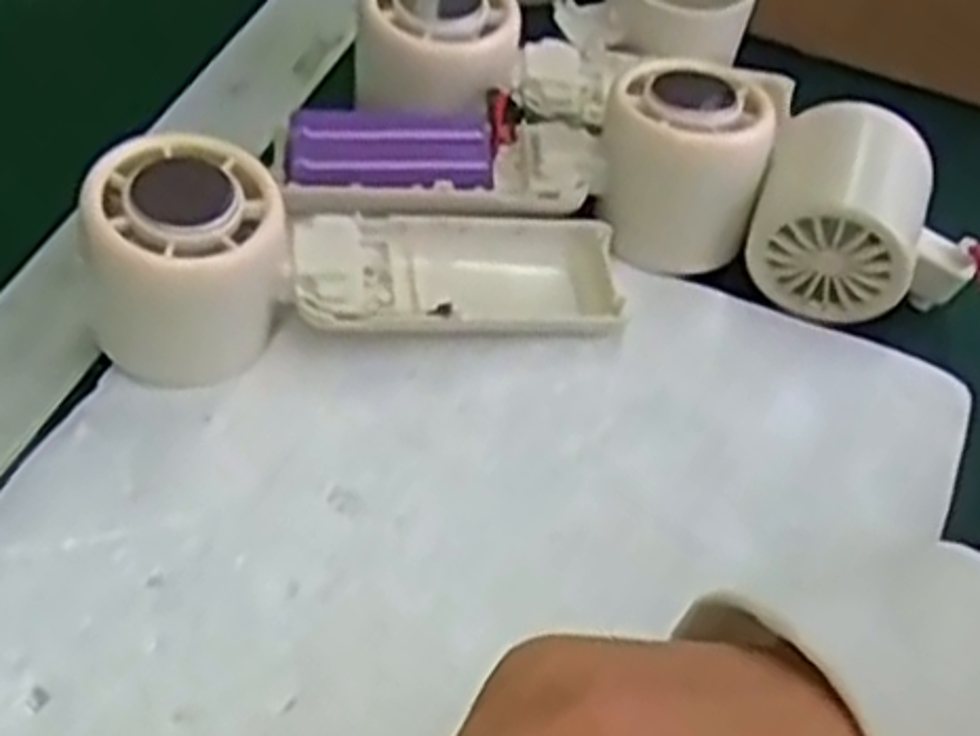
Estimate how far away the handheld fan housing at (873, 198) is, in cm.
45.6
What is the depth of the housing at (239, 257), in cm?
41.2
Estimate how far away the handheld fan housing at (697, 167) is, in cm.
46.0
